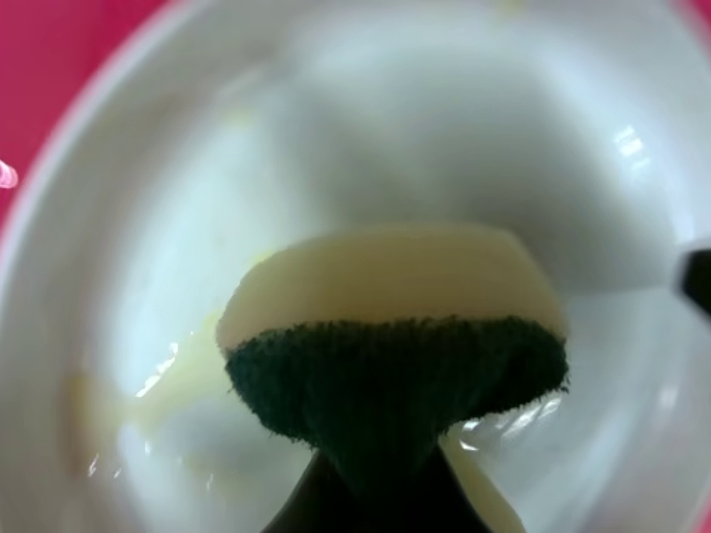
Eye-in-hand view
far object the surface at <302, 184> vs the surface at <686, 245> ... the surface at <686, 245>
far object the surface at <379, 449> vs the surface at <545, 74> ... the surface at <545, 74>
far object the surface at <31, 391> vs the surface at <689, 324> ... the surface at <689, 324>
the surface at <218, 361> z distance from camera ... 4.1 inches
